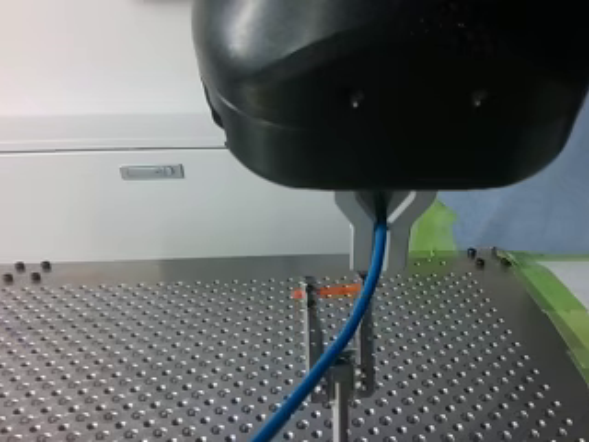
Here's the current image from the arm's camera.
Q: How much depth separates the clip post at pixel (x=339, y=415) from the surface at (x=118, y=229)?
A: The surface at (x=118, y=229) is farther by 879 millimeters.
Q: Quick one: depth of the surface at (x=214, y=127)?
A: Roughly 1164 millimeters from the viewpoint.
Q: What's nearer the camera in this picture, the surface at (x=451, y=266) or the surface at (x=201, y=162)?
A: The surface at (x=451, y=266) sits closer.
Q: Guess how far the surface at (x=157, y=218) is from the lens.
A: I'd estimate 1139 millimeters.
